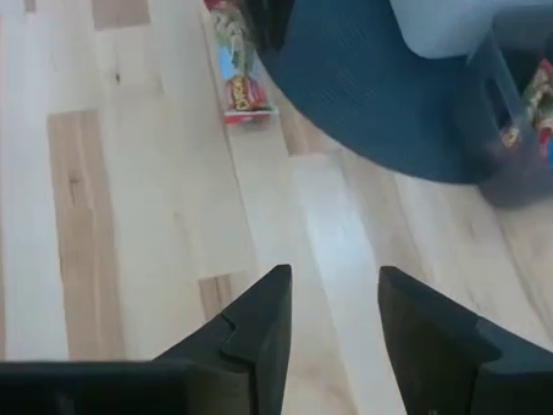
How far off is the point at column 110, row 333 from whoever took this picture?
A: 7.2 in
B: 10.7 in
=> B
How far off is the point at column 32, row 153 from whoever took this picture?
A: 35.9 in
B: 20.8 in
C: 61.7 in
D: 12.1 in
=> D
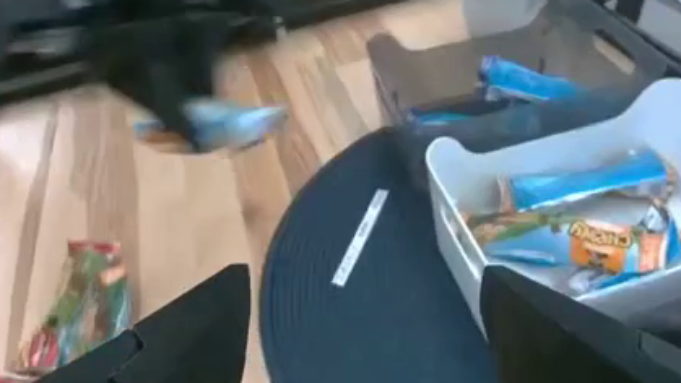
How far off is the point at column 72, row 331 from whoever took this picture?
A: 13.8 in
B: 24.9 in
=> A
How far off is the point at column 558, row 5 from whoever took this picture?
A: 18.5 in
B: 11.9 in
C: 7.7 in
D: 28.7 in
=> A
